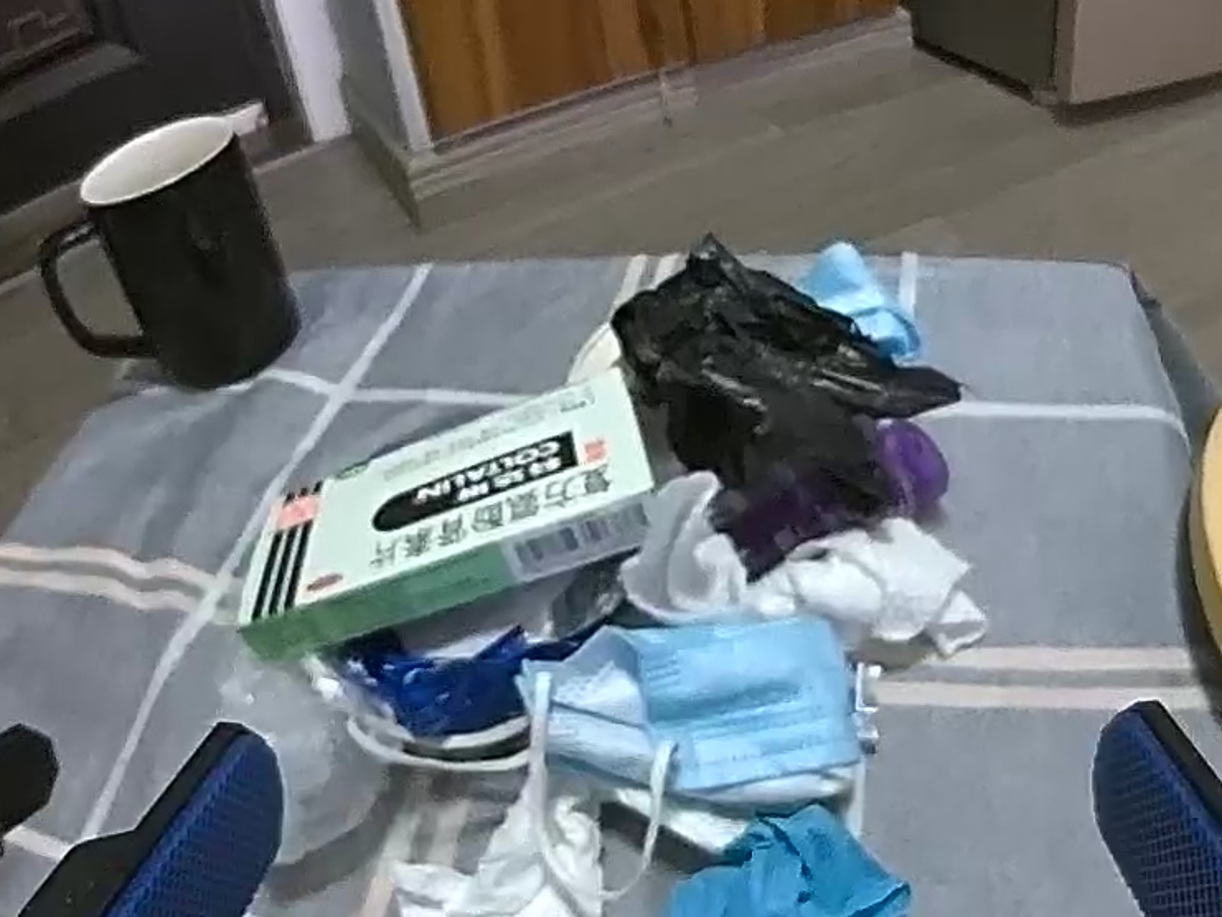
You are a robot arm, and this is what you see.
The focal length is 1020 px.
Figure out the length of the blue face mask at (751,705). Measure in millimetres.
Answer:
82 millimetres.
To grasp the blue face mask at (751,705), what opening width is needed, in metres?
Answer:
0.046 metres.
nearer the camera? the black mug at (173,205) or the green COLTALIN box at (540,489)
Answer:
The green COLTALIN box.
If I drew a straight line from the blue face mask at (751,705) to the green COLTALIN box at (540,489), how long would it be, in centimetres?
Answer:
8.2 centimetres.
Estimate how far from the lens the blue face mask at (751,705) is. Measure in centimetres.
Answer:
25.7 centimetres.
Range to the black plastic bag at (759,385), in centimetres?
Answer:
28.5 centimetres.
